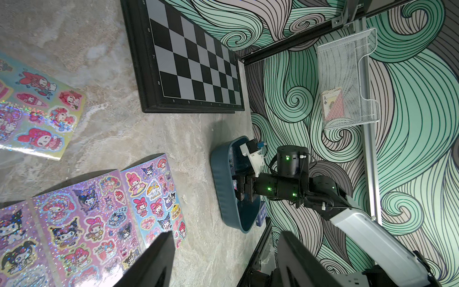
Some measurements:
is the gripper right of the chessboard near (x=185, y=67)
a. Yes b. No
a

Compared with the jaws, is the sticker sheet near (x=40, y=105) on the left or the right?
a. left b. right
a

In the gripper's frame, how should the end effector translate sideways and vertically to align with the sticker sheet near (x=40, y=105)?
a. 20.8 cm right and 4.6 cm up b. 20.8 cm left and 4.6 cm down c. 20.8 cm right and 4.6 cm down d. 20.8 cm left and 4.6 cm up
d

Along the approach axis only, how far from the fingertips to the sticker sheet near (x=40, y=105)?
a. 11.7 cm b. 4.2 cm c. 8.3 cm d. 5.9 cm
a

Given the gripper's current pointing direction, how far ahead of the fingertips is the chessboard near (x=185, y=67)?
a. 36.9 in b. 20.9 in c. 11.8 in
c

